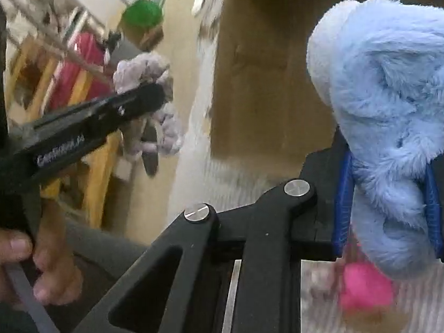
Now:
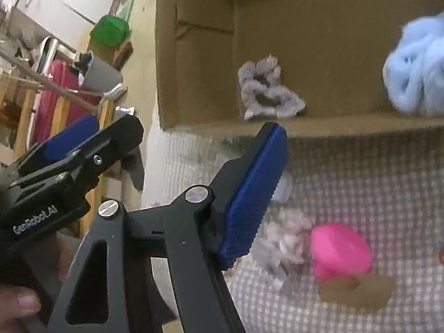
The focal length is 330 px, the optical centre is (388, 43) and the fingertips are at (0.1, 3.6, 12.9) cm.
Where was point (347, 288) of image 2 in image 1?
[367, 318]
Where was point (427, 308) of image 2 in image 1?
out of view
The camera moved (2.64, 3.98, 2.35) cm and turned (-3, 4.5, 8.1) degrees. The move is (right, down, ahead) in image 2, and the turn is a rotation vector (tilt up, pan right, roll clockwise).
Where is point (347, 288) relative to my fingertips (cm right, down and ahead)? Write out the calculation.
Same point in image 1: (367, 318)
Lens distortion: too large to triangulate
Estimated depth ≈ 17.1 cm
Right of the camera ≈ -2.7 cm
Down from the camera ≈ 16.0 cm
Offset = (right, down, depth) − fingertips = (-2.7, 16.0, 17.1) − (0.1, 3.6, 12.9) = (-2.8, 12.4, 4.2) cm
Would the fingertips close on that exact spot? no
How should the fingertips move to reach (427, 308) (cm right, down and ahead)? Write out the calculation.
Same point in image 1: out of view, so can't triangulate
Estimated depth ≈ 16.4 cm
Right of the camera ≈ 2.5 cm
Down from the camera ≈ 17.4 cm
Offset = (right, down, depth) − fingertips = (2.5, 17.4, 16.4) − (0.1, 3.6, 12.9) = (2.4, 13.8, 3.5) cm
Would the fingertips close on that exact spot? no
